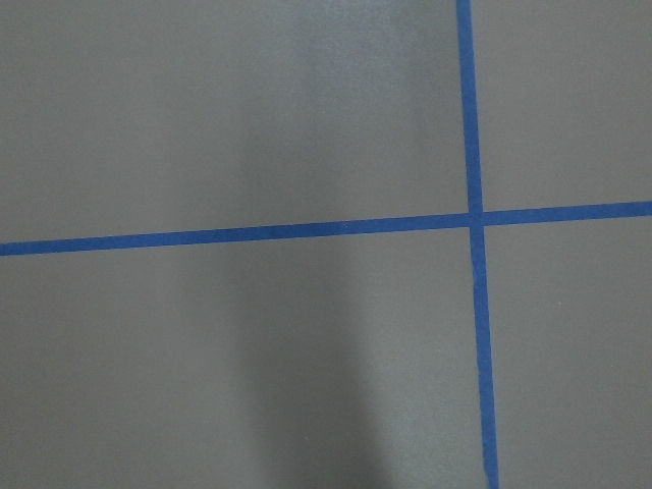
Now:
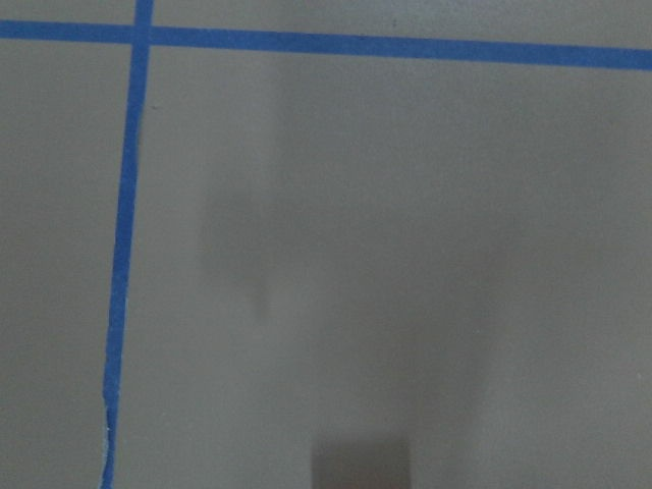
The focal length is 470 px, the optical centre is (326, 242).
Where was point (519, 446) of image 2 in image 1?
out of view
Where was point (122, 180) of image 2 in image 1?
out of view
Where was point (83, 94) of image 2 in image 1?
out of view
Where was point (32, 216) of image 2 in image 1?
out of view
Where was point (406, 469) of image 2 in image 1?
out of view
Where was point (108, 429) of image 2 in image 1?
out of view
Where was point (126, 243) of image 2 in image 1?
out of view
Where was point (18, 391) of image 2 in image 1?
out of view
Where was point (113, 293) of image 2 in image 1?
out of view
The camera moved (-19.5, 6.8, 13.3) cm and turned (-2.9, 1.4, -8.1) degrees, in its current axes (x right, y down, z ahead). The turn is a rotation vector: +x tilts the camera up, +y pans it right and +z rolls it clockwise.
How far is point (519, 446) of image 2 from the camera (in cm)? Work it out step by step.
In image 1: out of view, so can't triangulate
Depth by eye: about 23.7 cm
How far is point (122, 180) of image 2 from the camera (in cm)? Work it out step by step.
In image 1: out of view, so can't triangulate
Depth by eye: about 24.5 cm
